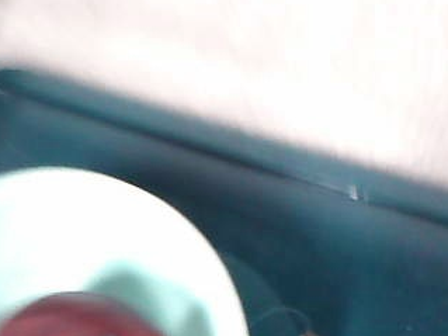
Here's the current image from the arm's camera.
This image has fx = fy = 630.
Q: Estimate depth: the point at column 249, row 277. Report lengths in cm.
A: 23 centimeters
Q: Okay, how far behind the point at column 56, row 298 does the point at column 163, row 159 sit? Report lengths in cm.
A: 6 centimeters
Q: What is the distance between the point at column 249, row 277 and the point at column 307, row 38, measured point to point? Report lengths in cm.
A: 10 centimeters
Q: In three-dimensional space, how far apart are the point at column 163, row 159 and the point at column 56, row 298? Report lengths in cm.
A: 8 centimeters
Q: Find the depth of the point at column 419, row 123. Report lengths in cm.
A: 24 centimeters
